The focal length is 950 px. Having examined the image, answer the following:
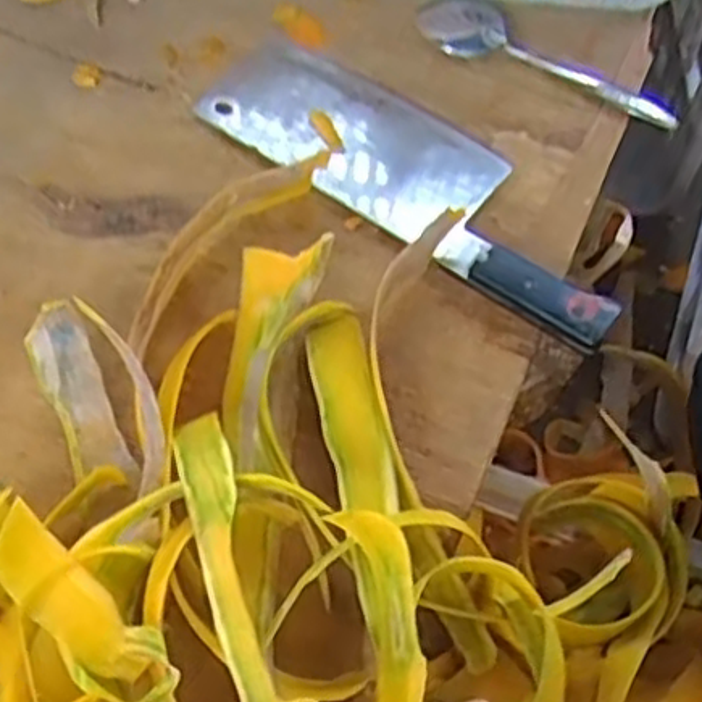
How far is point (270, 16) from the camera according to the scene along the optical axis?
575mm

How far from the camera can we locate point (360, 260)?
20.59 inches

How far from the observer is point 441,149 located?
55.0cm

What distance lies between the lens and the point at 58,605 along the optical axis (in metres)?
0.41

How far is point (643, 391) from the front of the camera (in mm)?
821

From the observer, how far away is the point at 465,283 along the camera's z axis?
507mm

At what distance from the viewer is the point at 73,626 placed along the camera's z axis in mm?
407

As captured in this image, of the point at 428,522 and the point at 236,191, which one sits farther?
the point at 236,191

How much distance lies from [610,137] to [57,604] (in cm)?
38.5

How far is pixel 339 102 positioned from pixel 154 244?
132 millimetres

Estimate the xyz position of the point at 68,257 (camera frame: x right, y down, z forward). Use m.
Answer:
(-0.155, -0.050, 0.527)

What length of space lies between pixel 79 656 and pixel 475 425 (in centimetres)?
22.1

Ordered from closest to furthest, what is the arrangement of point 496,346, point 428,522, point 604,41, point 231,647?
point 231,647, point 428,522, point 496,346, point 604,41

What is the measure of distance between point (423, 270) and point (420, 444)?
93mm

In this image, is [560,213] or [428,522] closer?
[428,522]

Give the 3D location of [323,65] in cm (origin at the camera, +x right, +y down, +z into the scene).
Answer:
(-1.6, -16.3, 56.7)

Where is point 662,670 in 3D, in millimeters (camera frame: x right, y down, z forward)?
(167, 171, 492)

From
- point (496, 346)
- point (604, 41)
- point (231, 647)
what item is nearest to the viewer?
point (231, 647)

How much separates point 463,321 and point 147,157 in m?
0.20

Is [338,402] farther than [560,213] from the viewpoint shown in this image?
No

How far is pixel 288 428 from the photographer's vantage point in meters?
0.48

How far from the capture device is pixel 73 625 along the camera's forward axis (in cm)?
40.7

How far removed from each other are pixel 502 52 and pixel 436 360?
0.19 meters
